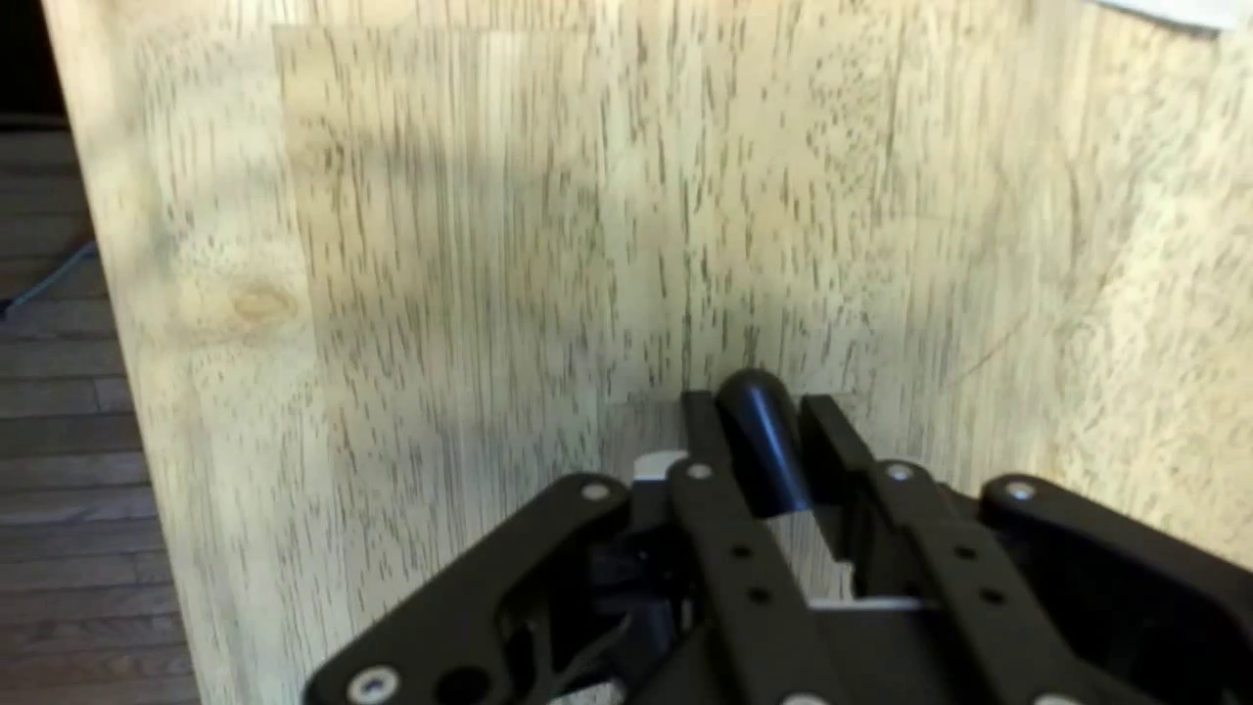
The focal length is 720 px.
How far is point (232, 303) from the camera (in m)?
0.156
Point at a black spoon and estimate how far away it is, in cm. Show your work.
Pixel: (768, 451)
Edges: (745, 370), (786, 513)
Size in the image = √((786 − 745)² + (513 − 370)²) = 149 px
Real size ≈ 3.3 cm
Distance = focal length × real size / size in the image = 720 × 3.3 / 149 = 15.9 cm
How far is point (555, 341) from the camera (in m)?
0.167
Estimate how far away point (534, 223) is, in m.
0.159
